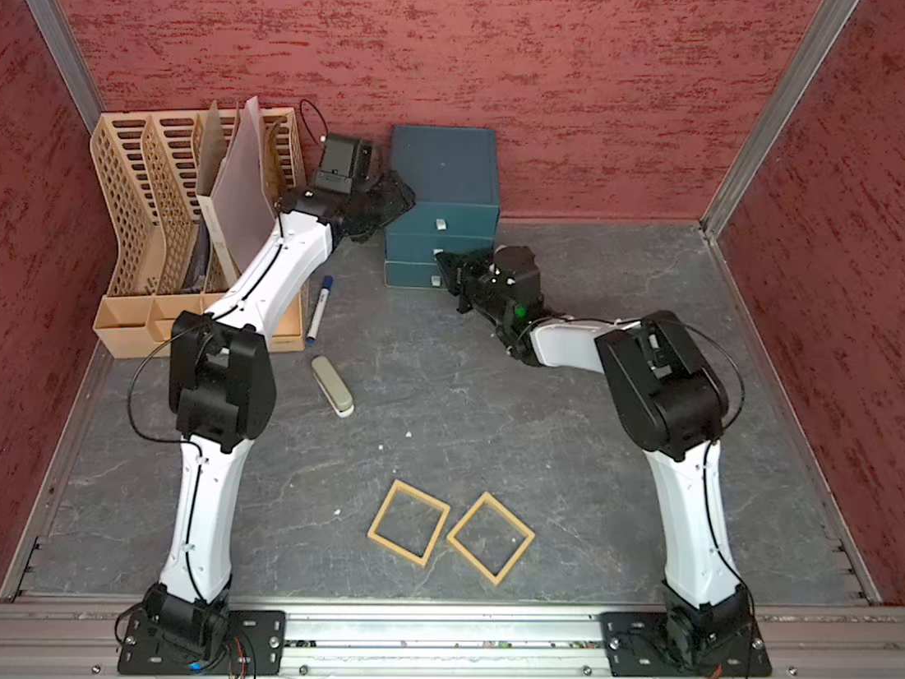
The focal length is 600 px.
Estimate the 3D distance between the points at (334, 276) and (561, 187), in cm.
49.2
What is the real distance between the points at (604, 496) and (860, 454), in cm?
38.2
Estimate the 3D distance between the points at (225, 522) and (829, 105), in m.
1.068
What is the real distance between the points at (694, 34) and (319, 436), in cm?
87.8
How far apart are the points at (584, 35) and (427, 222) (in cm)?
38.7
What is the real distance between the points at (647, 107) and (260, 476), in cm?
90.4
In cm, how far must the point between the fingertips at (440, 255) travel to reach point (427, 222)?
8.1
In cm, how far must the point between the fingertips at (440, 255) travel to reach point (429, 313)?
12.1
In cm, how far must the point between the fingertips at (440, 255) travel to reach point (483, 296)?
14.5
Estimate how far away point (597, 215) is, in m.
1.273
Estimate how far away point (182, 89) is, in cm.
103.4
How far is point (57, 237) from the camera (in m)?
0.973
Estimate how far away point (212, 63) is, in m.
0.999
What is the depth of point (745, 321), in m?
1.152
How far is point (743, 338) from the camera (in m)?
1.078
